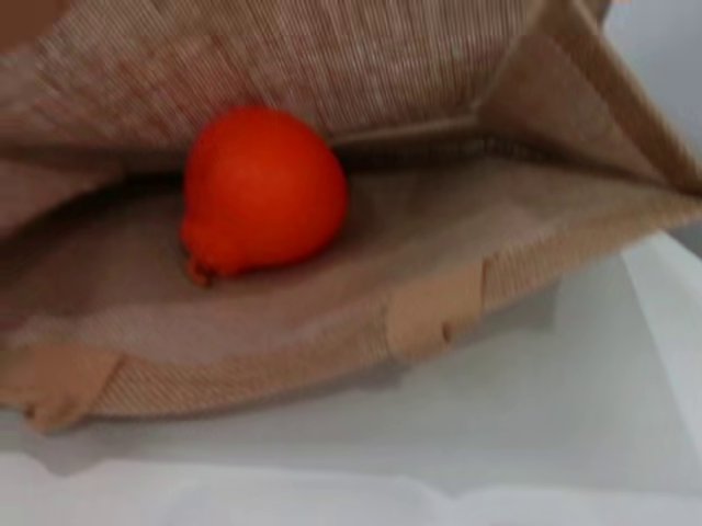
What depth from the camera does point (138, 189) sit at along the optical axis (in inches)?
15.31

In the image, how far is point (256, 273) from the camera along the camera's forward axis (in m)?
0.342
